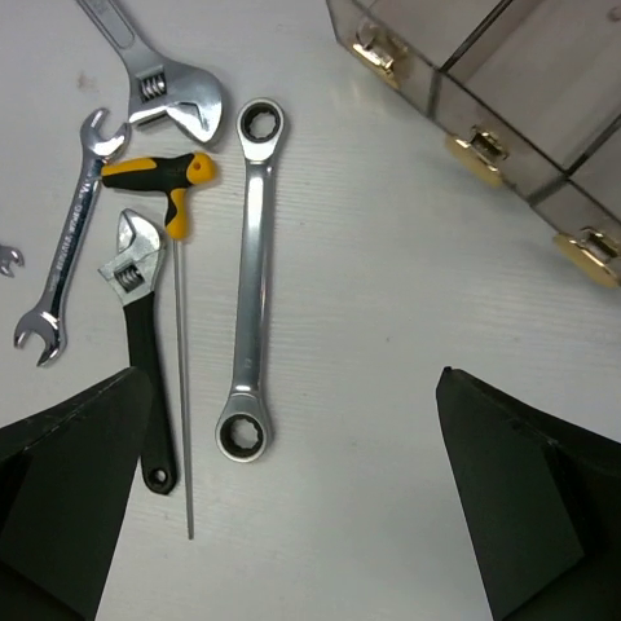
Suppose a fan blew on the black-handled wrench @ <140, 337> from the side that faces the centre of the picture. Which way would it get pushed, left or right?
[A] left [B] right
[A]
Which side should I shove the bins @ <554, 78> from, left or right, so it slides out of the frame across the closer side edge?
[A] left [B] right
[A]
